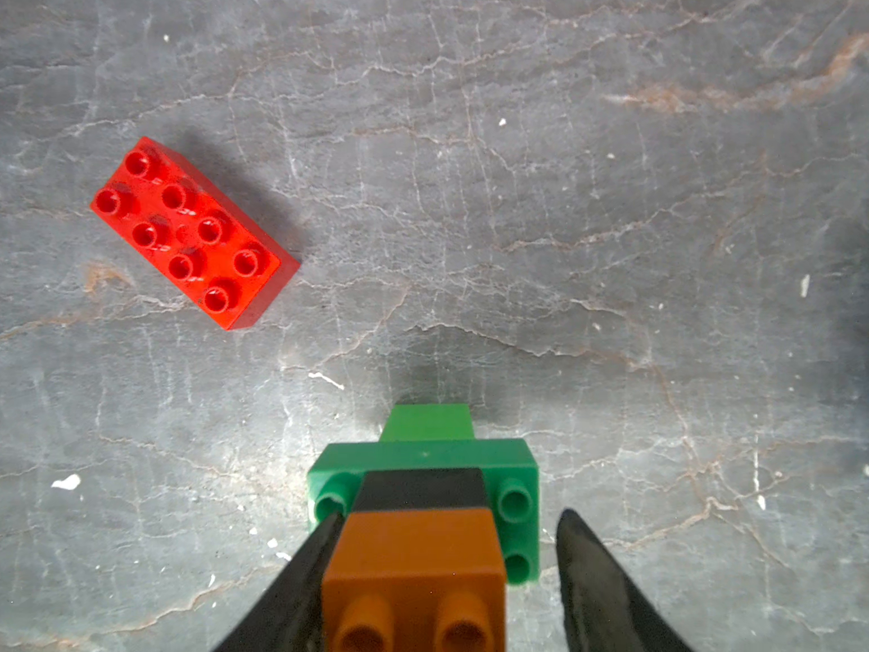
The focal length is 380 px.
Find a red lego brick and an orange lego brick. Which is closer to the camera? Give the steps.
Red lego brick: at (158, 203), depth ≈ 13.6 cm
Orange lego brick: at (413, 583), depth ≈ 6.7 cm
Compare the depths: 6.7 < 13.6
Closer: orange lego brick
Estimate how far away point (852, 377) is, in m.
0.164
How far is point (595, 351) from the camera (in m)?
0.161
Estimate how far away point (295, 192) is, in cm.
15.5
